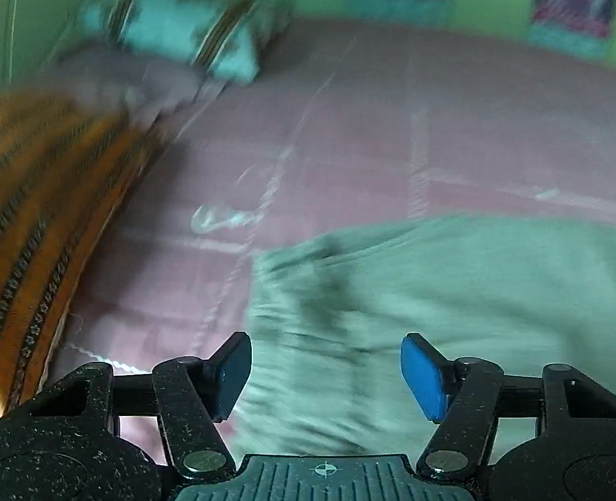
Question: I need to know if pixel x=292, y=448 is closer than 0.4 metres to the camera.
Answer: Yes.

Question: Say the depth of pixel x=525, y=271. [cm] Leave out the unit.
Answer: 30.8

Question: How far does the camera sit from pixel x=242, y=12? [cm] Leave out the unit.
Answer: 63.0

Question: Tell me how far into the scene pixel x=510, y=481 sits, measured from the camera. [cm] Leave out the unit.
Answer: 5.3

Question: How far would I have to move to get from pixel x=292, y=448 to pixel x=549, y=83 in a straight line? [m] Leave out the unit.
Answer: 0.807

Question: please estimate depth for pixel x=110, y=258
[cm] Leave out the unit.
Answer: 32.7

